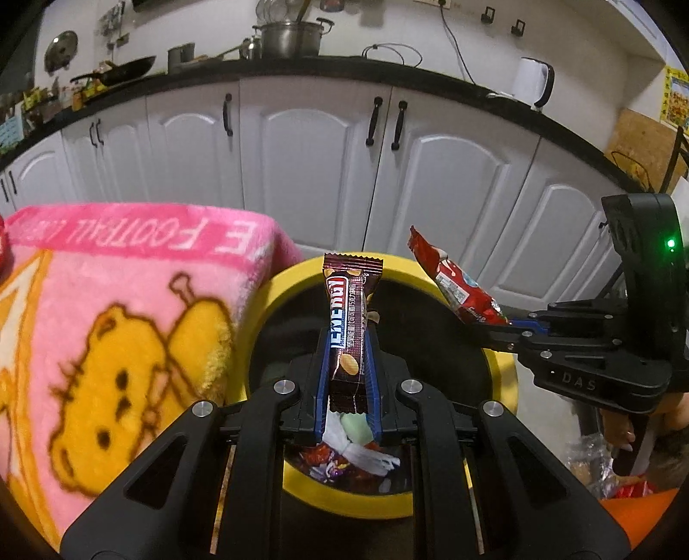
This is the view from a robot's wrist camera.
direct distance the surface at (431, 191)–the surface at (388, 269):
17.1 inches.
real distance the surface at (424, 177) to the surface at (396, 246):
9.2 inches.
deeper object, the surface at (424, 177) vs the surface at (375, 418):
The surface at (424, 177).
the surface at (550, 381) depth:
3.7 inches.
